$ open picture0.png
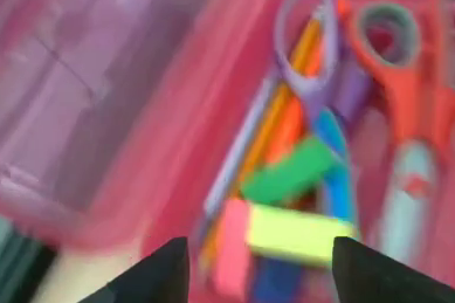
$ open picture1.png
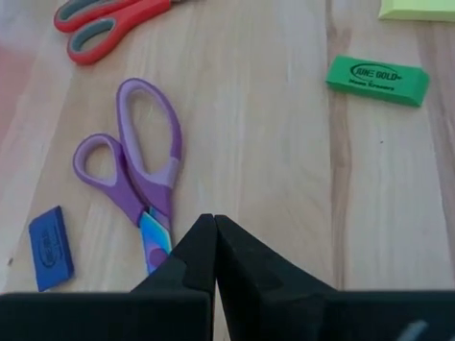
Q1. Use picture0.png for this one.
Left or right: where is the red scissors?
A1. right

